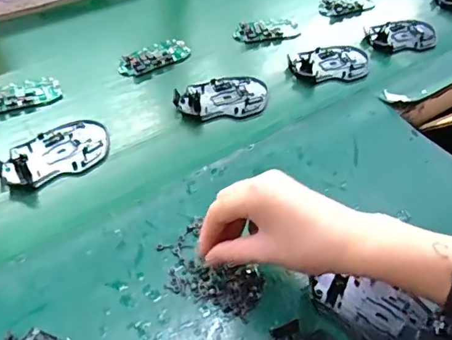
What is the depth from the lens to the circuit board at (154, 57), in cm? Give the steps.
Edge pixels: (118, 70), (188, 46)
Actual size parallel to the image plane ≈ 9.7 cm
Size in pixels = sqrt((188 - 118)^2 + (70 - 46)^2) = 74 px
Focal length ≈ 480 px
Depth = focal length * actual size / size in pixels = 480 * 9.7 / 74 = 62.9 cm
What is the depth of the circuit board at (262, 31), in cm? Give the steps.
Edge pixels: (232, 35), (298, 27)
Actual size parallel to the image plane ≈ 9.5 cm
Size in pixels = sqrt((298 - 232)^2 + (35 - 27)^2) = 66 px
Depth = focal length * actual size / size in pixels = 480 * 9.5 / 66 = 69.1 cm
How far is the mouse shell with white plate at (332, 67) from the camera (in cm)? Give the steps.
Edge pixels: (288, 67), (368, 62)
Actual size parallel to the image plane ≈ 10.8 cm
Size in pixels = sqrt((368 - 288)^2 + (67 - 62)^2) = 80 px
Depth = focal length * actual size / size in pixels = 480 * 10.8 / 80 = 64.8 cm
